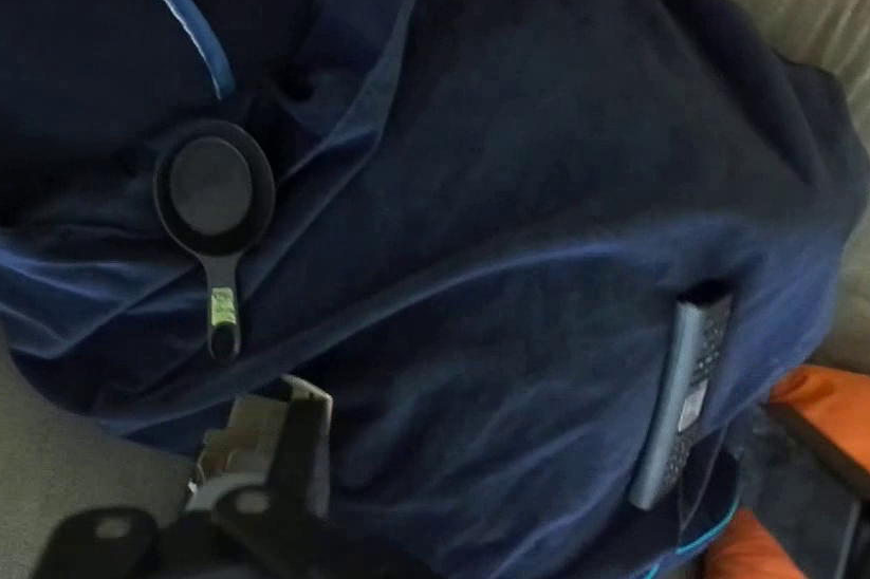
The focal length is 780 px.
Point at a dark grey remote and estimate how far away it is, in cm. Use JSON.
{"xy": [706, 301], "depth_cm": 56.3}
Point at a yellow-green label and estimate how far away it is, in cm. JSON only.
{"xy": [223, 296], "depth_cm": 55.5}
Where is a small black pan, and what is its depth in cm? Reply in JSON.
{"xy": [214, 171], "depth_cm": 55.4}
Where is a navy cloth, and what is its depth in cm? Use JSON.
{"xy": [556, 153], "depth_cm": 56.4}
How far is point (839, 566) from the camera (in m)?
0.13
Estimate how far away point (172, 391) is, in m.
0.56
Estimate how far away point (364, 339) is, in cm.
56.3
